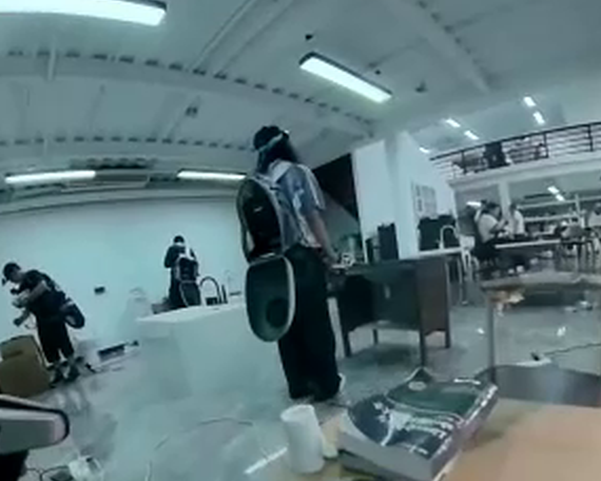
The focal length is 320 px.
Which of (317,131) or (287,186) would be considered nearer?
(287,186)

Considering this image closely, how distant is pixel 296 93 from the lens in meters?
3.953

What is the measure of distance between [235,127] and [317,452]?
4.718m

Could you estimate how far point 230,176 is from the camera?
544.7 centimetres

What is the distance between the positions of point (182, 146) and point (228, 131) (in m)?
0.717

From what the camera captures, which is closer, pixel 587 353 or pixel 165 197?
pixel 587 353

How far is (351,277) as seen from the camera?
269.2cm

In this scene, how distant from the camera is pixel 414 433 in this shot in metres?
0.377

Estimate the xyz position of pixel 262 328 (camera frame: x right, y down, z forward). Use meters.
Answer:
(-0.221, 0.476, 1.746)

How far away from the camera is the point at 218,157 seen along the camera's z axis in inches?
202.43

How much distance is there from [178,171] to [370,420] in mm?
5291

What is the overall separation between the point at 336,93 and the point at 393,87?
2.298 ft

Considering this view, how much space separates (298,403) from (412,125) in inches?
159.55

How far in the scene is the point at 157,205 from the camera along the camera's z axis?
5624 millimetres

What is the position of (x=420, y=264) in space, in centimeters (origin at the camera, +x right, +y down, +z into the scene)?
(80.5, 14.4, 205.5)

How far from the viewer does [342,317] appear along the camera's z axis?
2.666 metres

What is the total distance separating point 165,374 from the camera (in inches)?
101.87

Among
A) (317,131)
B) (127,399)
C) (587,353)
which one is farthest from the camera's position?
(317,131)

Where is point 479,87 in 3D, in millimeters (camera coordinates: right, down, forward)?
(2002, -1937, 3403)

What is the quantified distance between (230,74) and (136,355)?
3.810 metres

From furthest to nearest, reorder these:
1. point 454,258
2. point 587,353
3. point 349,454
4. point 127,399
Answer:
point 454,258 > point 127,399 > point 587,353 > point 349,454

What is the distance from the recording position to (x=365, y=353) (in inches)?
98.80
